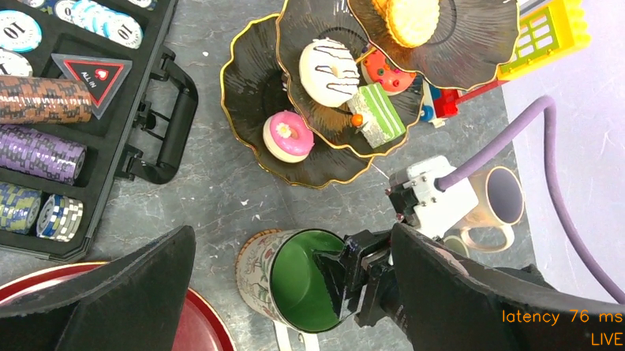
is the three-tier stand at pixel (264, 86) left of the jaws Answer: Yes.
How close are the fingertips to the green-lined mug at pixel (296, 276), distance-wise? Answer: 11.6 in away.
